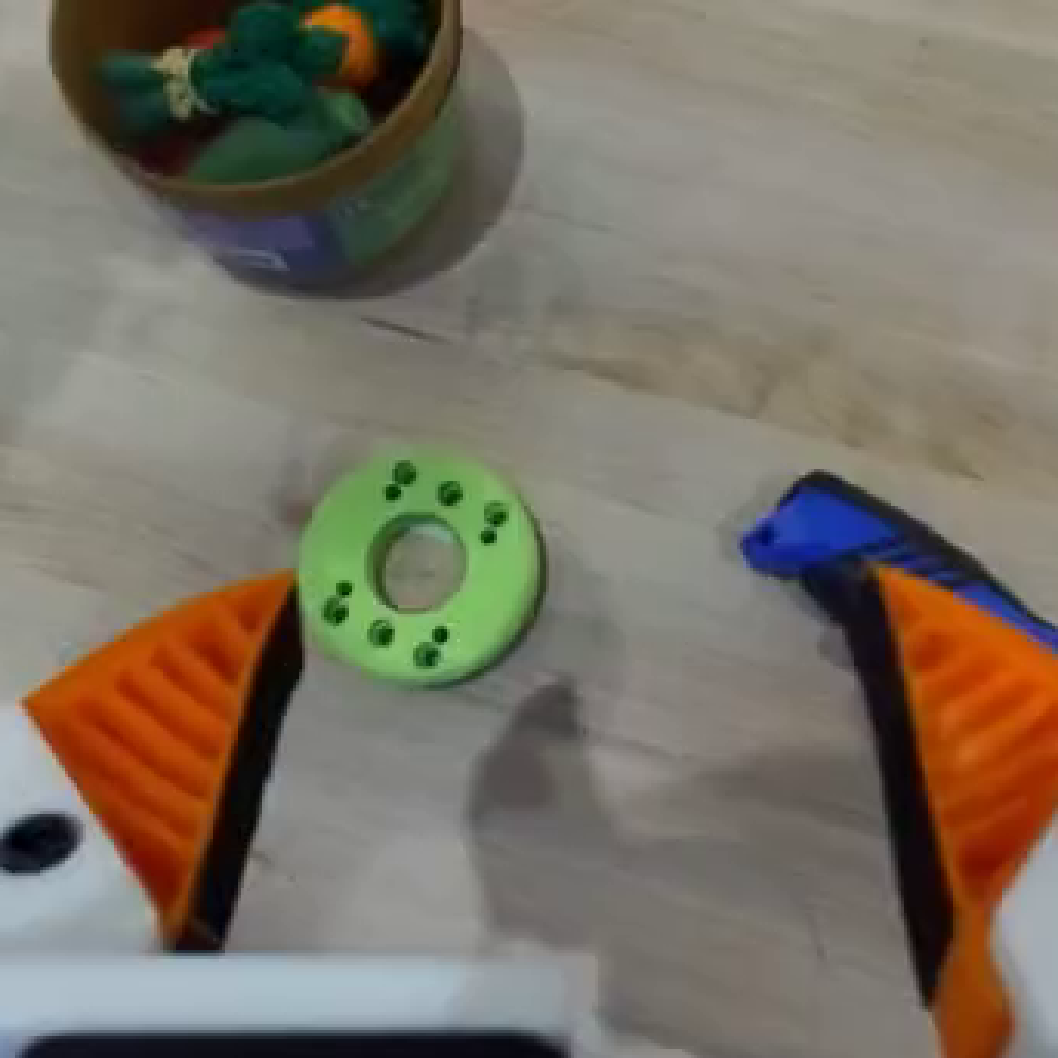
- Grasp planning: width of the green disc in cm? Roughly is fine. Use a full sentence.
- Measured across, the green disc comes to 9 cm.
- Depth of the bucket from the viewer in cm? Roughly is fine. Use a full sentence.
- The bucket sits 40 cm from the camera.
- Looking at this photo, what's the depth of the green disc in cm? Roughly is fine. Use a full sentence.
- The estimated depth of the green disc from the camera is 42 cm.
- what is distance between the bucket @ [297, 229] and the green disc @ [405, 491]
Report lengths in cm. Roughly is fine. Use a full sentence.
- As the crow flies, the bucket @ [297, 229] to the green disc @ [405, 491] is 10 cm.
